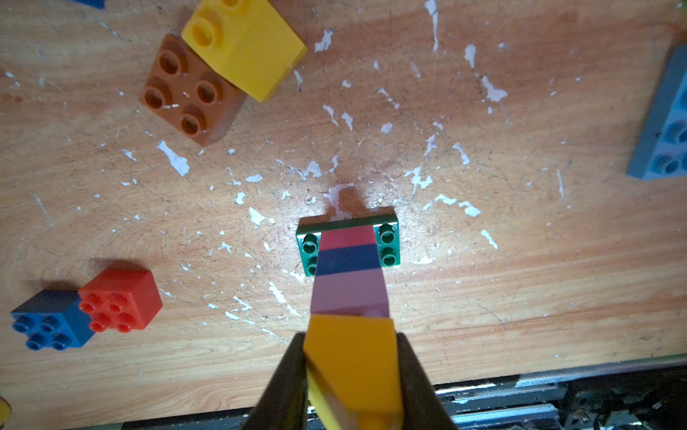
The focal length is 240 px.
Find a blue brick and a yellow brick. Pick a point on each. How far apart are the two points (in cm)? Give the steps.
Blue brick: pixel (63, 330), depth ≈ 16.2 cm
Yellow brick: pixel (349, 347), depth ≈ 7.8 cm
Difference across the image ≈ 19.6 cm
Depth difference = 16.2 - 7.8 = 8.4 cm
Total distance = √(difference across the image² + depth difference²) = √(19.6² + 8.4²) = 21.3 cm
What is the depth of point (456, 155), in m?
0.139
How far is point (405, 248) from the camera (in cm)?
16.3
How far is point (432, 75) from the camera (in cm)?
12.2
